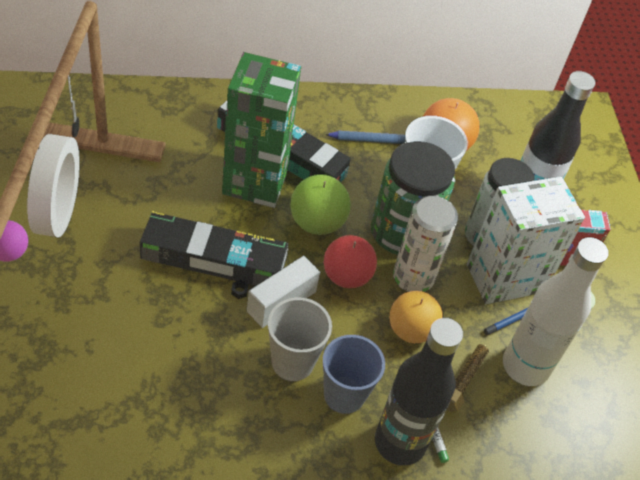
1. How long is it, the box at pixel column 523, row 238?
174mm
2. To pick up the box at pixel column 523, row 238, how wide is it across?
105mm
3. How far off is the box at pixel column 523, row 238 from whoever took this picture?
1091mm
